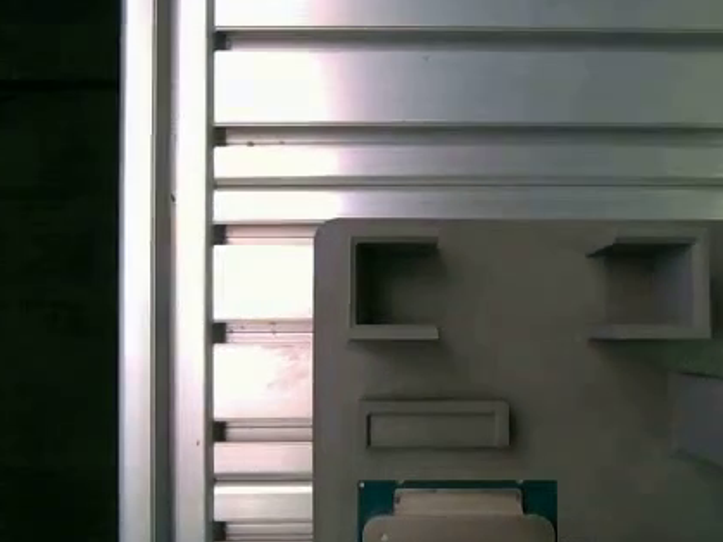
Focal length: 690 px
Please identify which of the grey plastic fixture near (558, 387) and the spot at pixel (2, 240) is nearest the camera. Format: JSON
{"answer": "grey plastic fixture near (558, 387)"}
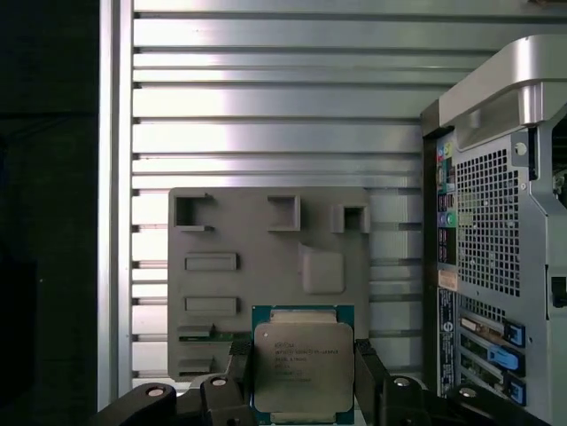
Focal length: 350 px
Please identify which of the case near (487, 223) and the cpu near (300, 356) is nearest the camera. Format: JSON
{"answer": "cpu"}
